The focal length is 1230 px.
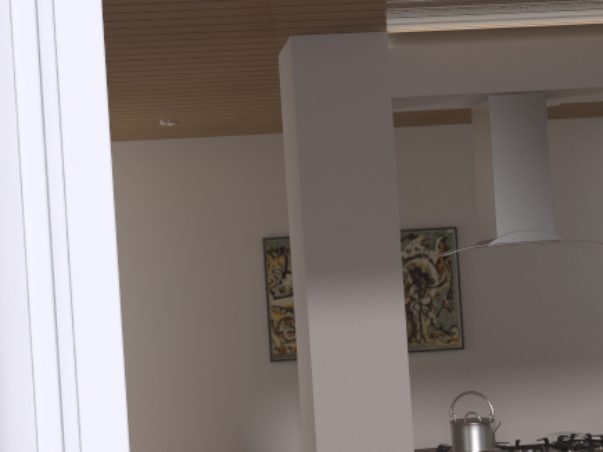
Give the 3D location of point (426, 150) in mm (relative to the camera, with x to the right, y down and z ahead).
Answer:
(811, -490, 8125)

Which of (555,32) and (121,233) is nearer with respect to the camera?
(555,32)

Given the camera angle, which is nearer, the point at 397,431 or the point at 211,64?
the point at 397,431

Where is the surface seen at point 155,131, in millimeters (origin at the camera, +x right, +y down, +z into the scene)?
(-887, -577, 7488)

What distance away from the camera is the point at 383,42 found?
5099mm

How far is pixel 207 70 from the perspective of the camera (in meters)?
5.65

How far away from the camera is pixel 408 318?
803cm

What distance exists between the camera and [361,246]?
16.5 feet

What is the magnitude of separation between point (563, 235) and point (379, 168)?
347cm

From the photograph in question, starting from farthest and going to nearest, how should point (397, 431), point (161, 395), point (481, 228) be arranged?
1. point (161, 395)
2. point (481, 228)
3. point (397, 431)

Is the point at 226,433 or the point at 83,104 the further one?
the point at 226,433

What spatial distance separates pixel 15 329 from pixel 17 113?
0.26 m

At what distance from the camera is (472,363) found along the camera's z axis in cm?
808

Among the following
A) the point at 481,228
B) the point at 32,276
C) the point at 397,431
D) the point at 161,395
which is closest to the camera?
the point at 32,276

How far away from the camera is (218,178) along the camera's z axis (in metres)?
7.92

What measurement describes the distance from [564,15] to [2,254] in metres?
3.97

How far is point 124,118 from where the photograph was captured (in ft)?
22.7

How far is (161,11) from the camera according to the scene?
447 cm

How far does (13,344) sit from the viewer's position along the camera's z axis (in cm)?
145

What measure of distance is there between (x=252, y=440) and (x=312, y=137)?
10.9 feet

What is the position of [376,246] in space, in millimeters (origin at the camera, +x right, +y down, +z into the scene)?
(304, 83, 5041)

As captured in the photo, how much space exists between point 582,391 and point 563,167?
1.49 metres

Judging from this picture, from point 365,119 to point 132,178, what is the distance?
3082 millimetres
